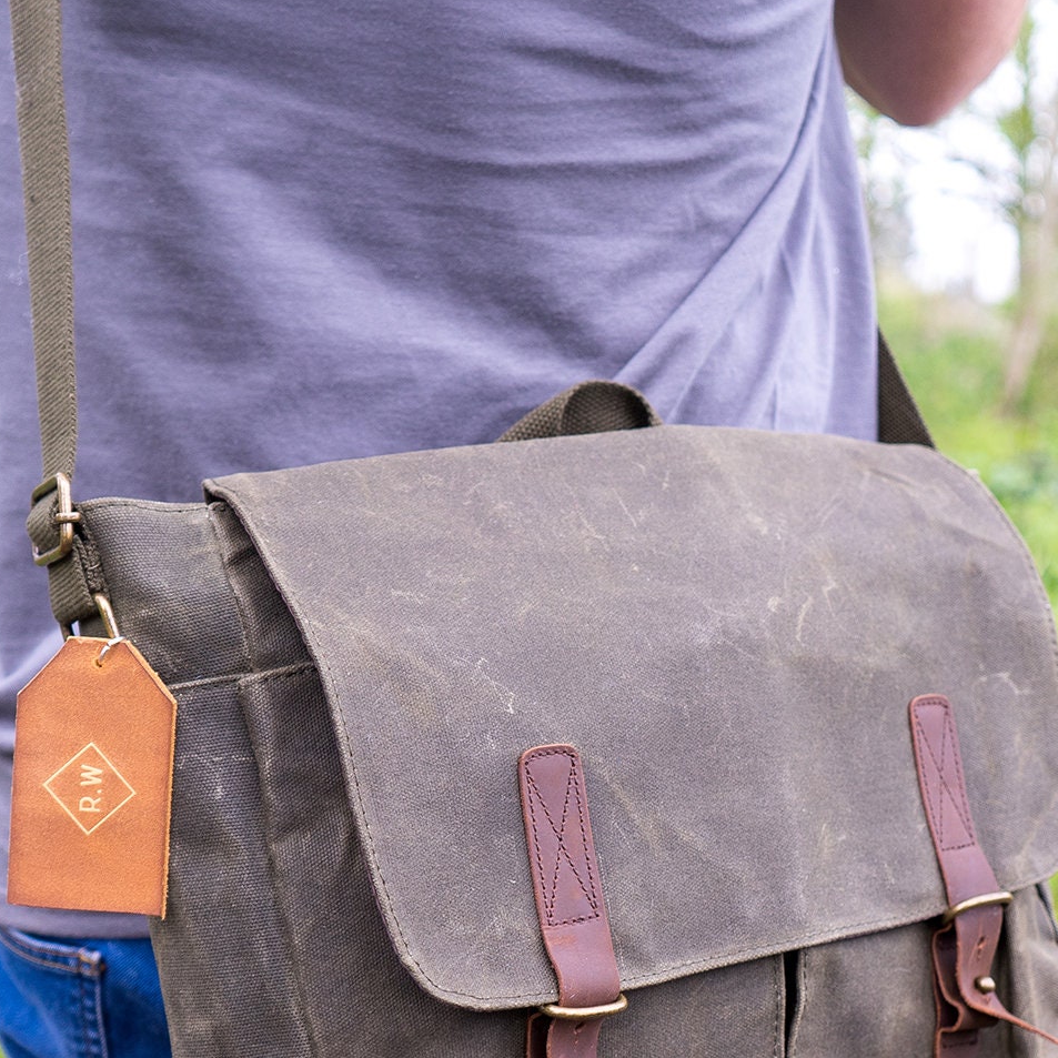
What is the distance between the camera and the brown leather strap @ (573, 961)?
A. 0.496 meters
B. 0.903 meters
B

What depth would a depth sensor at the camera report for the leather tag?
A. 2.203 meters
B. 1.393 meters
C. 0.881 meters
D. 0.557 meters
C

How far do you reckon the leather tag @ (93, 785) is from the bag flap @ (668, 686)?
A. 0.347 meters
B. 0.237 meters
B

Depth comparison between the surface at (986, 651) and the surface at (259, 551): which is farther?
A. the surface at (259, 551)
B. the surface at (986, 651)
B

